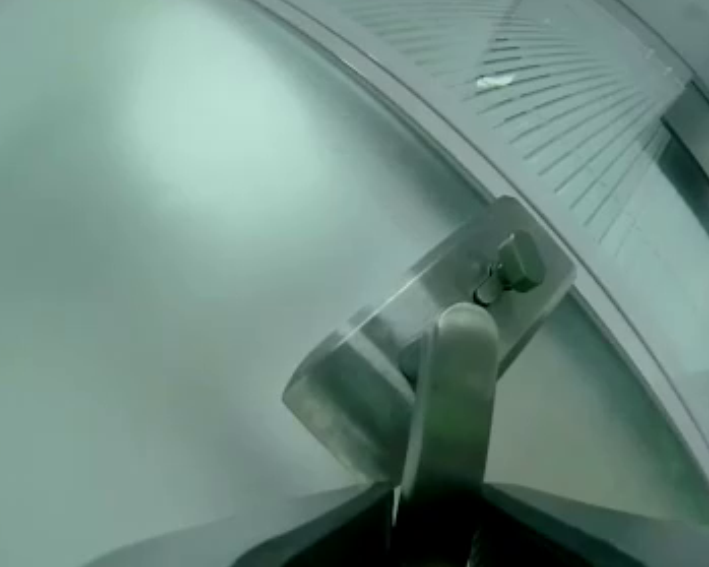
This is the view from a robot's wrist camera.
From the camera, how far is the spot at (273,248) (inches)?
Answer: 7.2 in
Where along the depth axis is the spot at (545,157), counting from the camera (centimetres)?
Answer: 26.7 cm
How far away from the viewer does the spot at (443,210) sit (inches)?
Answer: 8.4 in
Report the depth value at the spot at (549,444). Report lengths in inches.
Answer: 6.3 in
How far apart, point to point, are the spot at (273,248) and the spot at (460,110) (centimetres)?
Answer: 17.8 cm
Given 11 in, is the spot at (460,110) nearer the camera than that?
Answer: yes
